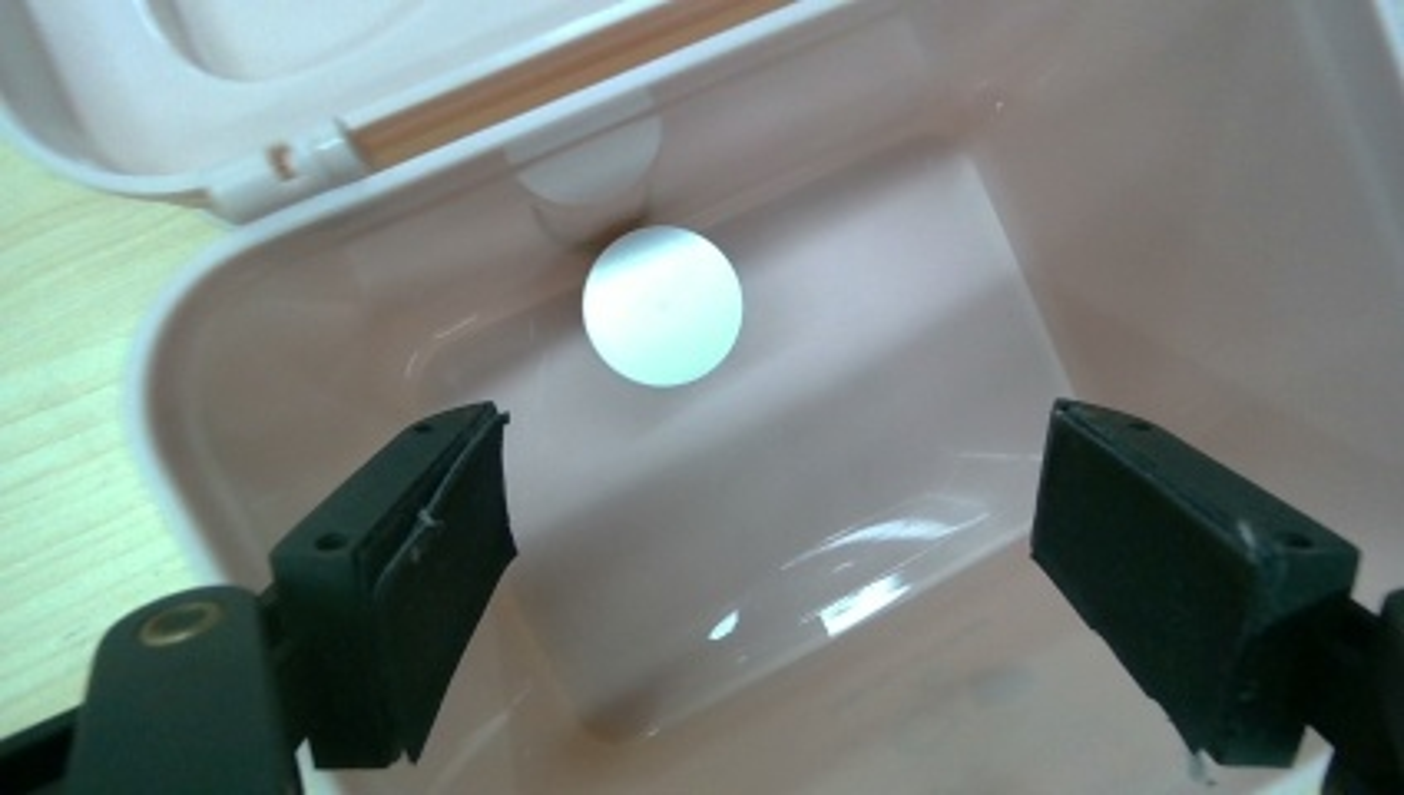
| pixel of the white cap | 663,306 |
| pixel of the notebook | Not in this picture |
